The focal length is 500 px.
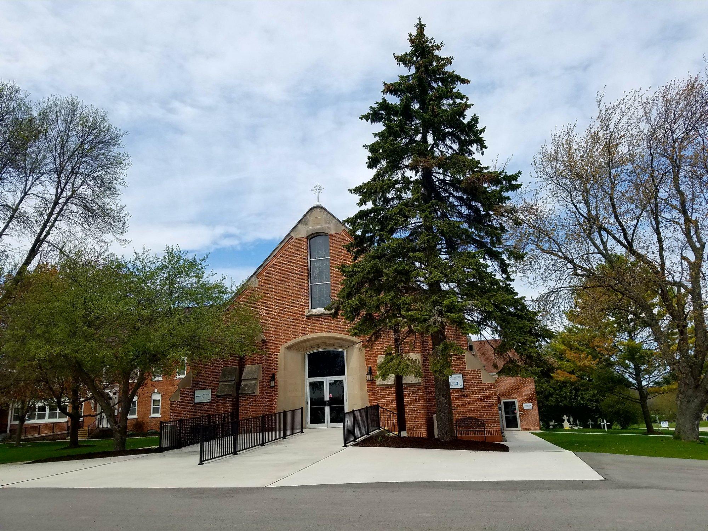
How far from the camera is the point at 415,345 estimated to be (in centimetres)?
1753

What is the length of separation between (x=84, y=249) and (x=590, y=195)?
17.1 m

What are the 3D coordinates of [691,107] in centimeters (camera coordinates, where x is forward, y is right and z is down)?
(1546, 1042, -487)

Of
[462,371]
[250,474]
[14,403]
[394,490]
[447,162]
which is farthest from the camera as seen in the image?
[14,403]

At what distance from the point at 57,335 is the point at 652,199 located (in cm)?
1816

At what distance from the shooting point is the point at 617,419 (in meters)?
39.8

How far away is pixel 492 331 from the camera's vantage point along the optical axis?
13.1m

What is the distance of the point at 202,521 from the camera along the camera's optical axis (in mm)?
6398

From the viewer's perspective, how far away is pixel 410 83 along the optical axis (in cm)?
1443

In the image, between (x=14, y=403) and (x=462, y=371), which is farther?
(x=14, y=403)

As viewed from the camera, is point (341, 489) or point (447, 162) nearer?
point (341, 489)

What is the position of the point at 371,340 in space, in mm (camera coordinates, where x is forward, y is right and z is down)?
(14594, 500, 2168)

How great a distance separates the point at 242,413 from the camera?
1842cm

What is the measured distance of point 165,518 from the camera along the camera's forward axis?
6680mm

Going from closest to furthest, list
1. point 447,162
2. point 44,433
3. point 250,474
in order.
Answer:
point 250,474, point 447,162, point 44,433

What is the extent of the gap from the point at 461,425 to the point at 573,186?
338 inches

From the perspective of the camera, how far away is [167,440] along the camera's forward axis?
15594 millimetres

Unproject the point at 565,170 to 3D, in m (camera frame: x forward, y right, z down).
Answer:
(16.38, 6.89, -3.11)

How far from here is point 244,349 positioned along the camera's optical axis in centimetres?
1758

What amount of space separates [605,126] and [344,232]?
9.88m

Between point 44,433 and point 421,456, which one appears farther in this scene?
point 44,433

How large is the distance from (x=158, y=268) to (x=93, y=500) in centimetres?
800

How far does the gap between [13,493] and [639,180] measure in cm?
1822
